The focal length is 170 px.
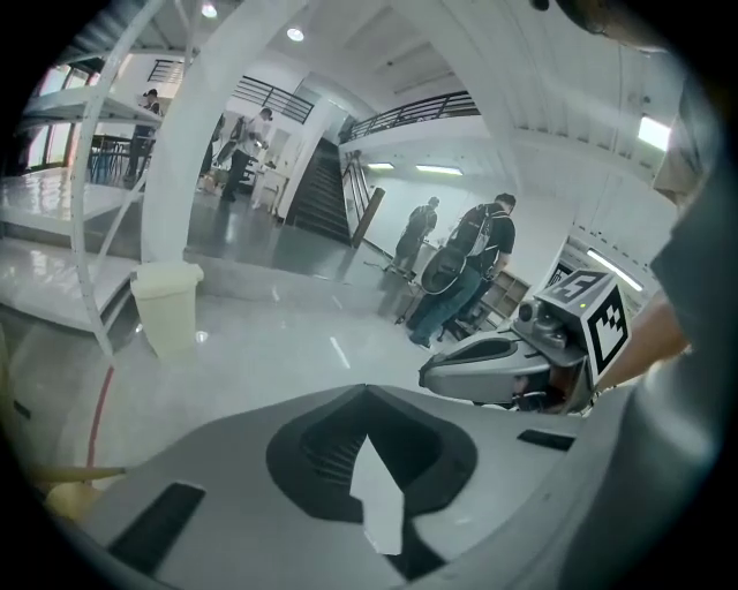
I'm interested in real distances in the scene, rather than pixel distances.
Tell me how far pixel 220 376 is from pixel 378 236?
15.974 feet

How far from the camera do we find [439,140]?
2.297m

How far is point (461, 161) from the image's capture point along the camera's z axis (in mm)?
2802

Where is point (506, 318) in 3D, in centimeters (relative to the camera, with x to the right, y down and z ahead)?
(209.0, 39.1, 222.5)

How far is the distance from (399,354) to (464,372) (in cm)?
153.0

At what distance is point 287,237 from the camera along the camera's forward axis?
1.997 meters

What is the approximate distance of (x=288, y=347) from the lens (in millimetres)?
1039

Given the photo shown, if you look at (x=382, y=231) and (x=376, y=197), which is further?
(x=382, y=231)

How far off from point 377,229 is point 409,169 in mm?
1954

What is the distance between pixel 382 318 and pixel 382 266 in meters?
1.329

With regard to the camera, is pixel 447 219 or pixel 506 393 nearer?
pixel 506 393

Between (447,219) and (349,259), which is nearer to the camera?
(349,259)

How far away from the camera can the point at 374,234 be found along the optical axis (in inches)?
200.45

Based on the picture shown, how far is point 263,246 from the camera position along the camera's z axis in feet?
4.748

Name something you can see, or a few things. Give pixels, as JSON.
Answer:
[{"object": "thin white strip", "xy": [376, 501]}]

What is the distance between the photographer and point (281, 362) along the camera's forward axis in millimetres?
916

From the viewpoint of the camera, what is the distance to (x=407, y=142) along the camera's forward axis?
9.351 ft

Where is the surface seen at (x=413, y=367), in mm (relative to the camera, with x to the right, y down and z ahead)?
(399, 670, 1472)
